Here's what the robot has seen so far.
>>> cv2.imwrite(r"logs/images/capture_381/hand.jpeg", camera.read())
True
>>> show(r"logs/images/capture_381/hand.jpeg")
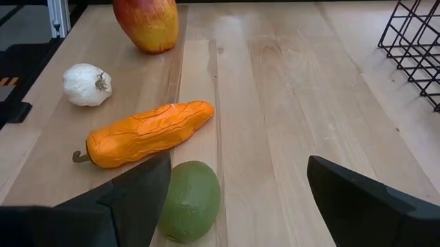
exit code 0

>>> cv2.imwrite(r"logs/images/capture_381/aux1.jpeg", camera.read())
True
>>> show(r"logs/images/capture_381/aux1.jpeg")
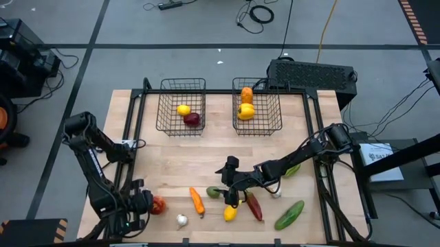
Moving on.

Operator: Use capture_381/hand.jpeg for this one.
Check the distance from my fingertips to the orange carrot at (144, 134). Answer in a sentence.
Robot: Distance is 12 cm.
